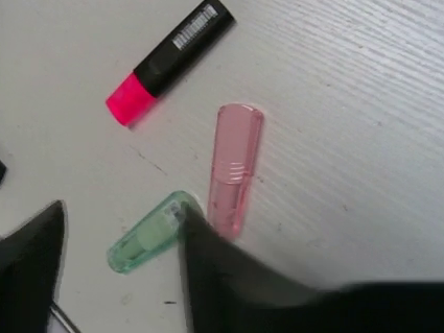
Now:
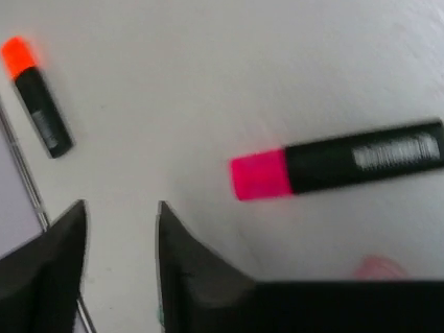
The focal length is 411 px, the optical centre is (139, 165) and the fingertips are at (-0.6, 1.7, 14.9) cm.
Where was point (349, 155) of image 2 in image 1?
[172, 44]
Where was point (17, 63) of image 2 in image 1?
out of view
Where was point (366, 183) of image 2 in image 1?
[196, 63]
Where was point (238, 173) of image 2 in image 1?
[115, 107]
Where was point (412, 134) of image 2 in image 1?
[200, 10]
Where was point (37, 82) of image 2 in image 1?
out of view
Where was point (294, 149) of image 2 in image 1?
[140, 66]
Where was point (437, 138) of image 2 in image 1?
[212, 4]
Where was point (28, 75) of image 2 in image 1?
out of view
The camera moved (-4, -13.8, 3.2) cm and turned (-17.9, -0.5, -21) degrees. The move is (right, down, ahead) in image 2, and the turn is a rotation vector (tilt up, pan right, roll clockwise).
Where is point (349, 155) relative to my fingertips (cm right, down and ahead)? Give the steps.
Match in image 1: (172, 44)
Lens distortion: small
With the camera's turn undone = (172, 44) rotated by (17.9, 0.5, 21) degrees = (254, -87)
Shift in y = -87 - 155 = -242 px
Pixels from centre = -87 - 165 = -252 px
Depth = (focal length * move down - pixels from centre * move ahead) / shift = (411 * (-13.8) - (-252) * 3.2) / (-242) = (-5671.8 - (-806.4)) / (-242) = -4865.4 / (-242) = 20.1 cm
Right of the camera = (x - centre x) * depth / focal length = (349 - 139) * 20.1 / 411 = 10.3 cm
Down from the camera = (y - centre y) * depth / focal length = (155 - 165) * 20.1 / 411 = -0.5 cm
From the fingertips = (right, down, depth) - fingertips = (10.3, -0.5, 20.1) - (-0.6, 1.7, 14.9) = (10.9, -2.2, 5.2) cm
Would closing now pinch that exact spot? no
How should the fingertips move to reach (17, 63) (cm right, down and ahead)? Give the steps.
Match in image 1: out of view, so can't triangulate
Depth by eye: about 33.3 cm
Right of the camera = (x - centre x) * depth / focal length = (17 - 139) * 33.3 / 411 = -9.9 cm
Down from the camera = (y - centre y) * depth / focal length = (63 - 165) * 33.3 / 411 = -8.3 cm
From the fingertips = (right, down, depth) - fingertips = (-9.9, -8.3, 33.3) - (-0.6, 1.7, 14.9) = (-9.3, -10.0, 18.4) cm
Would closing now pinch that exact spot? no
